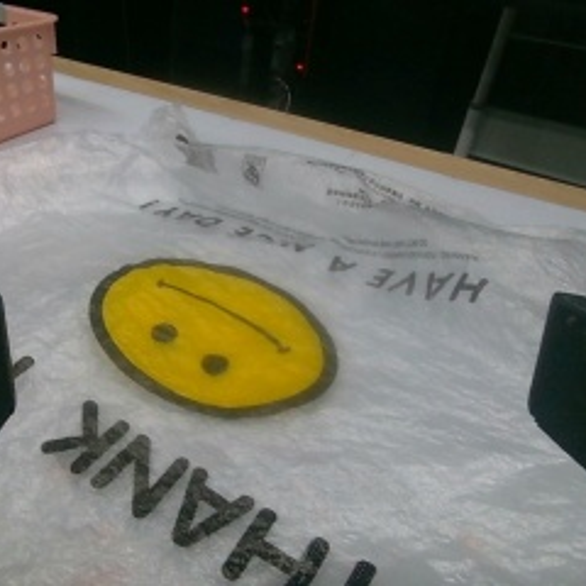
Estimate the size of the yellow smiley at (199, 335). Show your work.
Physical size ≈ 11.3 cm
Opposite edges: (91, 314), (333, 363)
Size in the image = √((333 − 91)² + (363 − 314)²) = 247 px
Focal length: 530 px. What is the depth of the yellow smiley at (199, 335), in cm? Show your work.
Distance = focal length × physical size ÷ size in the image = 530 × 11.3 ÷ 247 = 24.2 cm
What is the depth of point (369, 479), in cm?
18.7
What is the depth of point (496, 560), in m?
0.165
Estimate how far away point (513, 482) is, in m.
0.188
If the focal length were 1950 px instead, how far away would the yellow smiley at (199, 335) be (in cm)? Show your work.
Distance = focal length × physical size ÷ size in the image = 1950 × 11.3 ÷ 247 = 89.2 cm
